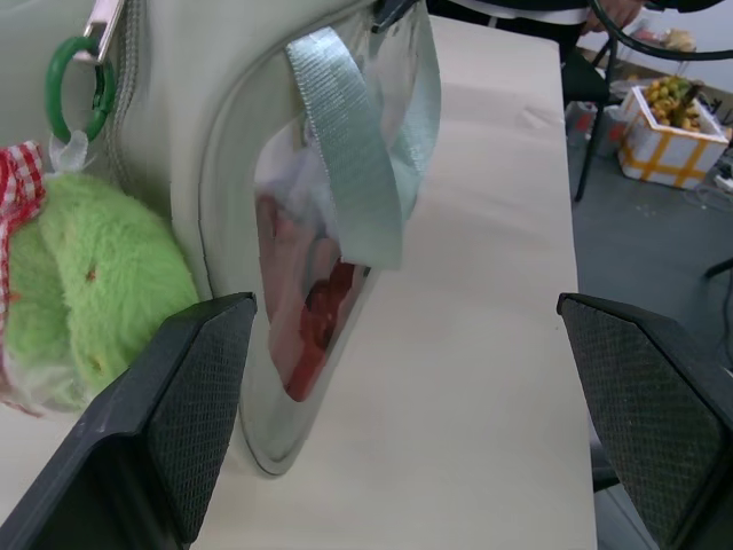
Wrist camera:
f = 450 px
Q1. I'm trying to tell which is farther from the camera, the spot at column 695, row 371 or the spot at column 316, row 117.
A1. The spot at column 316, row 117.

Q2. I'm trying to tell which is farther from the camera, the spot at column 490, row 30 or the spot at column 87, row 362.
A2. The spot at column 490, row 30.

Q3. I'm trying to tell which is farther from the camera, the spot at column 204, row 18 or the spot at column 643, row 488.
A3. The spot at column 204, row 18.

Q4. Does the spot at column 52, row 321 sit beyond the 200 millimetres mark from the camera? Write 1 for yes and 0 for no.
A4. 0

Q5. How much distance lies between the spot at column 52, row 321 and the spot at column 643, row 488, point to point? Use mm. Roughly is fine.
A5. ~111 millimetres.

Q6. Please estimate how far the spot at column 490, row 30 lies from the spot at column 204, row 18. Use mm. Roughly is fine.
A6. ~815 millimetres.

Q7. distance from the spot at column 316, row 117 to the spot at column 87, row 362? Use mm. Roughly is fine.
A7. ~92 millimetres.

